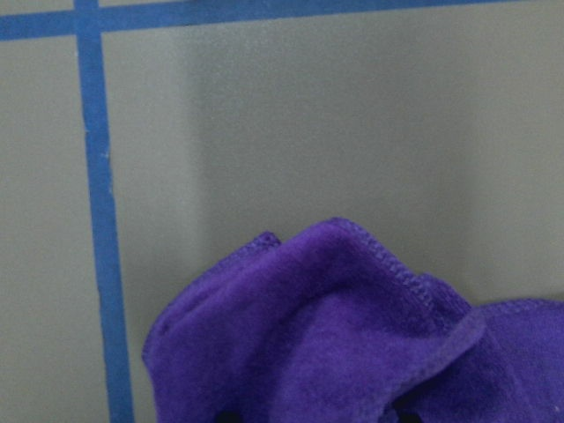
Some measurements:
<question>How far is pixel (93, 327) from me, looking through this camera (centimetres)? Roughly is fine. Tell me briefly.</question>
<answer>The camera is 16 centimetres from pixel (93, 327).</answer>
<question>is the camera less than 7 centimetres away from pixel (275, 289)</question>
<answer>No.</answer>
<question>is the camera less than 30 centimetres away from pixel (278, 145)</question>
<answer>Yes.</answer>
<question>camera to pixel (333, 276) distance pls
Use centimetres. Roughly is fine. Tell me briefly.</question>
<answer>Pixel (333, 276) sits about 15 centimetres away.</answer>
